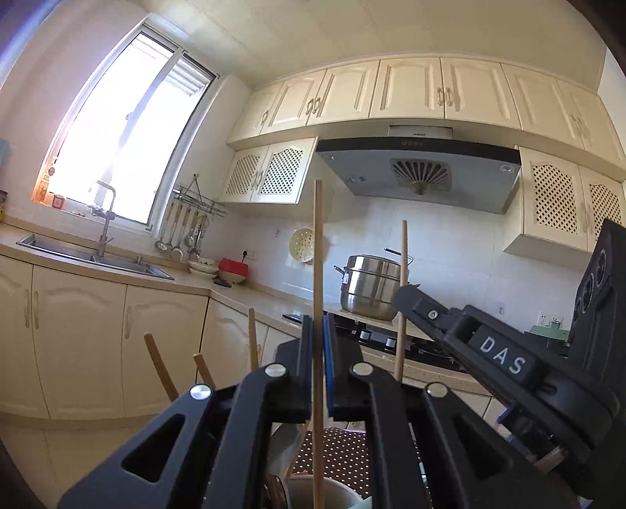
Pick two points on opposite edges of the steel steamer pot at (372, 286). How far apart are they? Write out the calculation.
Physical span ≈ 25.3 cm
Edges: (363, 316), (369, 255)
Span in pixels = √((369 − 363)² + (316 − 255)²) = 61 px
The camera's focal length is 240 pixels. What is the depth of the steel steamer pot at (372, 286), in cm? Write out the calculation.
Distance from the camera = focal length × physical span / span in pixels = 240 × 25.3 / 61 = 99.5 cm
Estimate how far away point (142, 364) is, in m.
0.799
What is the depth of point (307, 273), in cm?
155.0
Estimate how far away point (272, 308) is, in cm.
108.6
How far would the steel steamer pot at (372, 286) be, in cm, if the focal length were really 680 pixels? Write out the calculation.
Distance from the camera = focal length × physical span / span in pixels = 680 × 25.3 / 61 = 282.0 cm
